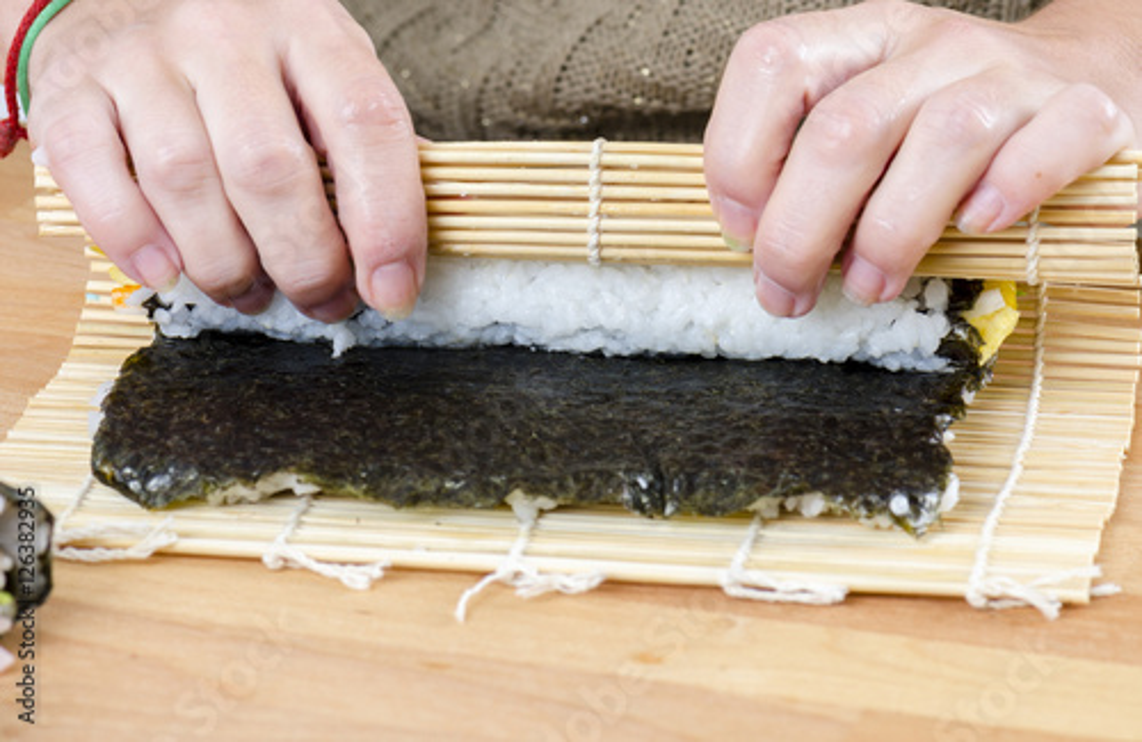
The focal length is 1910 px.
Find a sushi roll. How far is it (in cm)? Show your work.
Pixel: (565, 398)
Opposite edges: (106, 405), (983, 377)
Size in pixels = √((983 − 106)² + (405 − 377)²) = 877 px
True size ≈ 19.5 cm
Distance = focal length × true size ÷ size in pixels = 1910 × 19.5 ÷ 877 = 42.5 cm
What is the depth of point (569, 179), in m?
0.430
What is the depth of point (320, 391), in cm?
42.8
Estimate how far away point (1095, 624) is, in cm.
36.9
